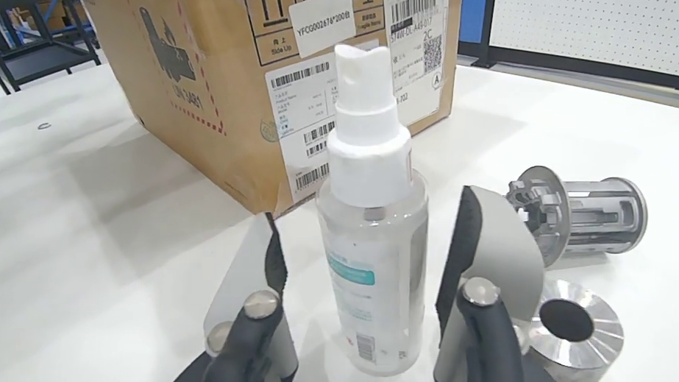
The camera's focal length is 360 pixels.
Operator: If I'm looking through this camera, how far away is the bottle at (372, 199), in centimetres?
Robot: 11.7 centimetres
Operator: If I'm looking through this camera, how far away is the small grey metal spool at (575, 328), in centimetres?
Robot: 13.2 centimetres
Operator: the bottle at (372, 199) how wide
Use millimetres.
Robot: 38 millimetres
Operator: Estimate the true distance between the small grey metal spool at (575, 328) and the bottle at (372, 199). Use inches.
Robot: 3.6 inches
